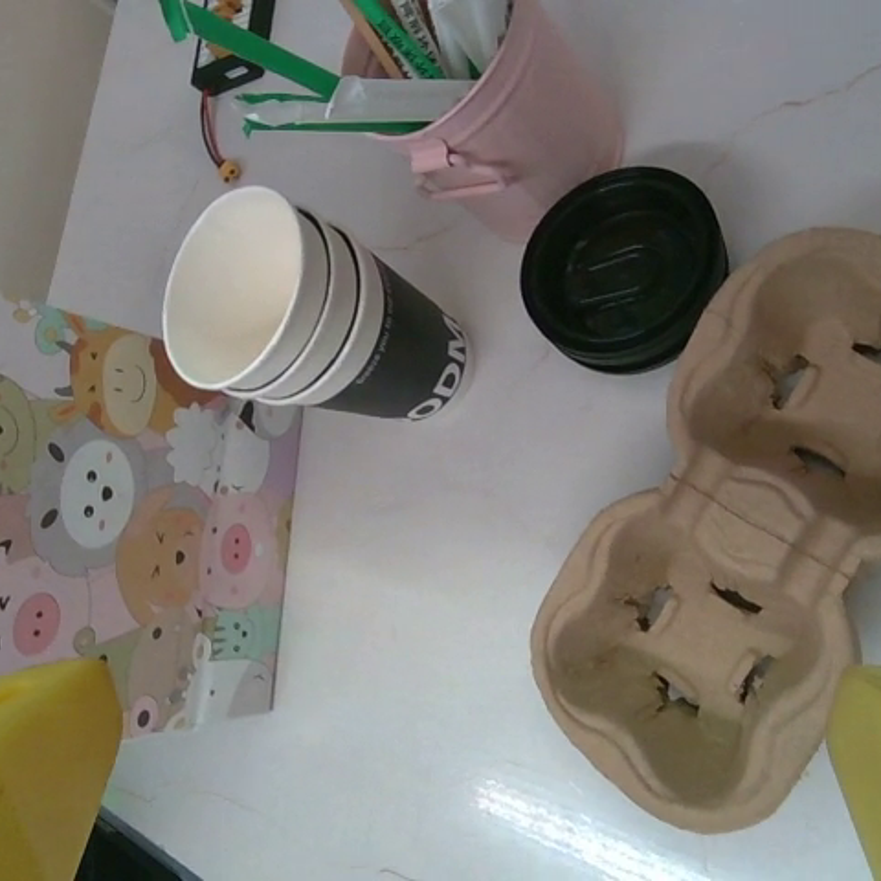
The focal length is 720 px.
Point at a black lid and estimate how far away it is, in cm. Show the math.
Position in the image: (624, 265)
Opposite edges: (569, 354), (678, 174)
Span in pixels = √((678 - 569)² + (354 - 174)²) = 210 px
Real span ≈ 9.1 cm
Distance = focal length · real span / span in pixels = 720 · 9.1 / 210 = 31.2 cm
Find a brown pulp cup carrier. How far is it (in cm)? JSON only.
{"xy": [858, 399], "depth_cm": 27.4}
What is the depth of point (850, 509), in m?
0.251
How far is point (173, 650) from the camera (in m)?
0.378
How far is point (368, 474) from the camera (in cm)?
43.0
